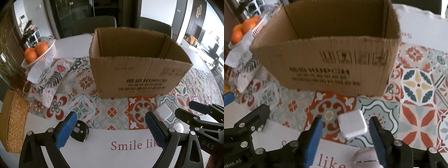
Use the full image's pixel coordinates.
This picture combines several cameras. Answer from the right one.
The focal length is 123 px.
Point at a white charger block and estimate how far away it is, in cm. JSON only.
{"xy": [352, 127], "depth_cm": 19.6}
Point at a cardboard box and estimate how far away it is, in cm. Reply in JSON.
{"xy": [329, 62], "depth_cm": 16.2}
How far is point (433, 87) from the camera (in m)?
0.235
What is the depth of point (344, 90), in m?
0.239
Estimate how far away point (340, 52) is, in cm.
14.0
